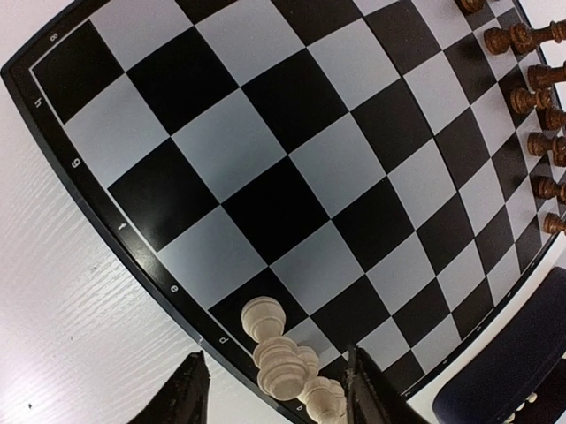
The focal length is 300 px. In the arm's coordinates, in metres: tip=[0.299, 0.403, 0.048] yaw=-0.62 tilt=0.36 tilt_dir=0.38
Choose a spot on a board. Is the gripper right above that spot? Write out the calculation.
Board: at (319, 155)
Where the gripper would land: (264, 338)
Error right in the picture ≈ 0.025 m
Error up in the picture ≈ 0.070 m
Picture right, in the arm's axes = (cos(yaw), sin(yaw)) = (cos(-0.62), sin(-0.62)) = (0.814, -0.581)
Picture up, in the arm's axes = (-sin(yaw), cos(yaw)) = (0.581, 0.814)
Move = error right · picture right + error up · picture up = 0.025 · (0.814, -0.581) + 0.070 · (0.581, 0.814) = (0.061, 0.042) m
Target = tip + move = (0.299, 0.403) + (0.061, 0.042) = (0.360, 0.445) m
Distance to move = √(0.061² + 0.042²) = 0.074 m
Lined up (within 0.02 m)? 0.074 ≥ 0.02, so no
